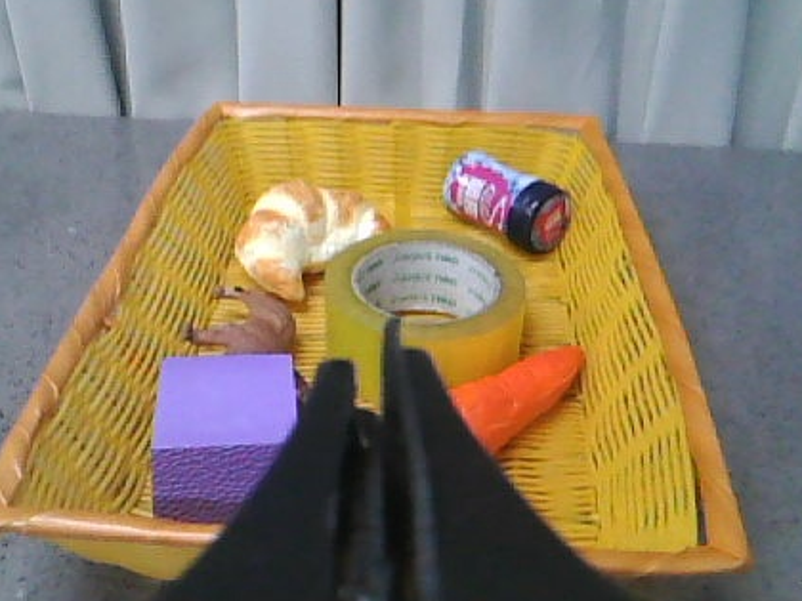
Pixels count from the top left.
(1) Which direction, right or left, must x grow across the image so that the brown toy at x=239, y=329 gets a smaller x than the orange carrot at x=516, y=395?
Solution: right
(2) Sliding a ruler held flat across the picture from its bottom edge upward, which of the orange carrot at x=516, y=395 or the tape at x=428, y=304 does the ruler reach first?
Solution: the orange carrot
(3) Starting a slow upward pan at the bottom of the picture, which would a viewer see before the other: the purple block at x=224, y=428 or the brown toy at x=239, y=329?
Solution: the purple block
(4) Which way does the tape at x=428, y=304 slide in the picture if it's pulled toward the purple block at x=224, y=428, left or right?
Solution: left
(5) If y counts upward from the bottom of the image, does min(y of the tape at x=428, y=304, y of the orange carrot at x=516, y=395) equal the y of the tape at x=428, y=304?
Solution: no
